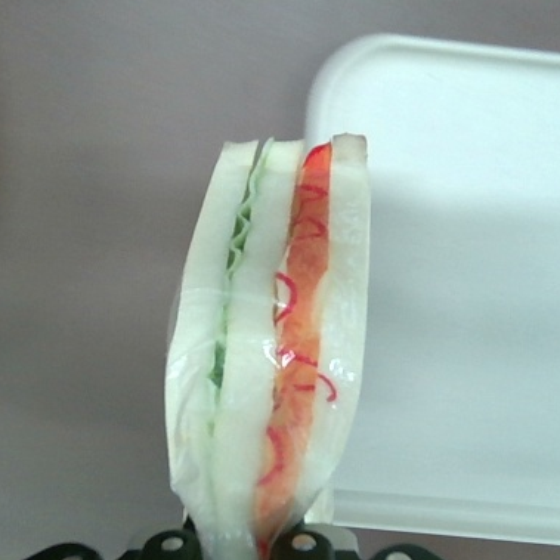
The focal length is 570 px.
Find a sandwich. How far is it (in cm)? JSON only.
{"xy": [269, 352], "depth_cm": 12.0}
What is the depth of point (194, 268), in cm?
13.4
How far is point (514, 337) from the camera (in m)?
0.307
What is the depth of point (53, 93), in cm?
27.0
